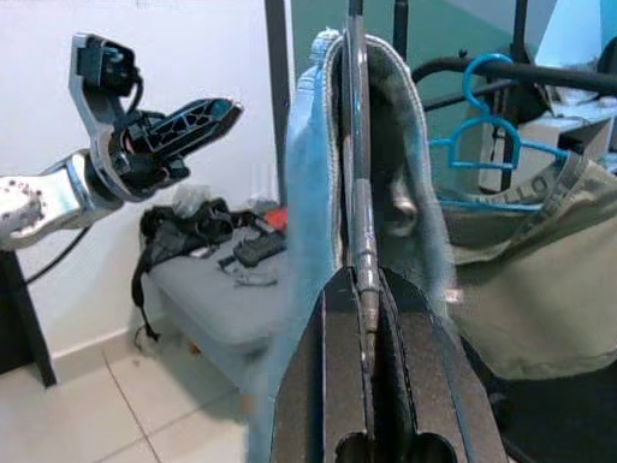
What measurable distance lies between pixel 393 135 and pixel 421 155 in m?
0.01

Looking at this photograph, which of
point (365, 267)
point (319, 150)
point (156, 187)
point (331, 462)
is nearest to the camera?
point (331, 462)

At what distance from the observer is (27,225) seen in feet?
1.30

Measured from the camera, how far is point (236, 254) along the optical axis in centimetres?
123.1

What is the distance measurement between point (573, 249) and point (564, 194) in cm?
6.2

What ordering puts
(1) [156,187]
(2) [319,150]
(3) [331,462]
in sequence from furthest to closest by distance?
(1) [156,187], (2) [319,150], (3) [331,462]

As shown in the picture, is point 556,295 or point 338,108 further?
point 556,295

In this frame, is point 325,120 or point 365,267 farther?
point 325,120

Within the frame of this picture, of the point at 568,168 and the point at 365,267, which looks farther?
the point at 568,168

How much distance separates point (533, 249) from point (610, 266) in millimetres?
78

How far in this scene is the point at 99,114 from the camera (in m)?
0.41

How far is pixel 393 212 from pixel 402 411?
0.316 ft

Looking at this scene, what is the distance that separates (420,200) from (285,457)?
11.4 cm

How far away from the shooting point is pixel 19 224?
1.277 ft

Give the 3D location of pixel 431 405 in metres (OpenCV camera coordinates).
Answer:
(0.017, 0.024, 0.067)

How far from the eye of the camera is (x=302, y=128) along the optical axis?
147 mm

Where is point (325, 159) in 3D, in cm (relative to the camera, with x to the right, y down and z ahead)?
(0.5, -2.0, 13.1)

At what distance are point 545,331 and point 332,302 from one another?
51.5cm

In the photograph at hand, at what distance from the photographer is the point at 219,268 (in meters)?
1.23

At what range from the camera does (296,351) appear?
8.0cm

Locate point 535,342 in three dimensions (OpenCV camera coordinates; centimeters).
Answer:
(24.9, 12.1, 52.6)

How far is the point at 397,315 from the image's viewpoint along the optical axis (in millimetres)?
81

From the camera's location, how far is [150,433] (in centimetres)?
123.5
